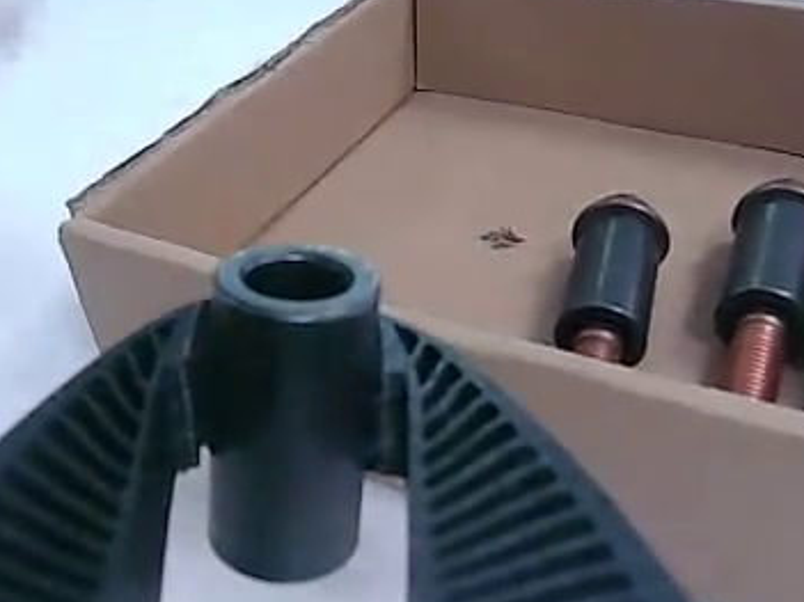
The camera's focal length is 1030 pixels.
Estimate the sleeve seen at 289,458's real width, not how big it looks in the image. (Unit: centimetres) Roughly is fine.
2 cm
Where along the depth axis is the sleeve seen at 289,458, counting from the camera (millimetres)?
115 mm
